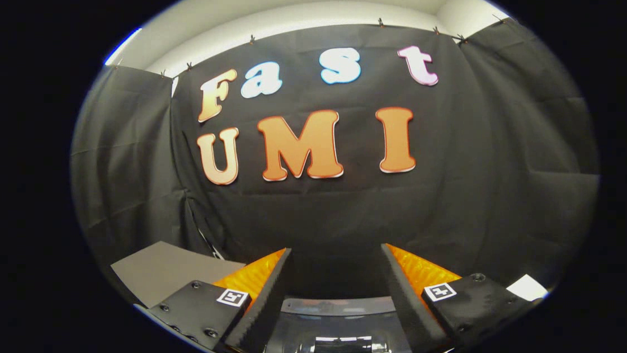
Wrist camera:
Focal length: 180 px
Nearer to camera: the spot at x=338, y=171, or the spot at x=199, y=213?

The spot at x=338, y=171.

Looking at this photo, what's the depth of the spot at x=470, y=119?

614 mm.

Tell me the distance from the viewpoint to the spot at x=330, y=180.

774 mm.

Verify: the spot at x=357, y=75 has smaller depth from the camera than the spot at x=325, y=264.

Yes.

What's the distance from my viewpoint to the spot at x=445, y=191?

690 mm.

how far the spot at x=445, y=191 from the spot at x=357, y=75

763 mm.

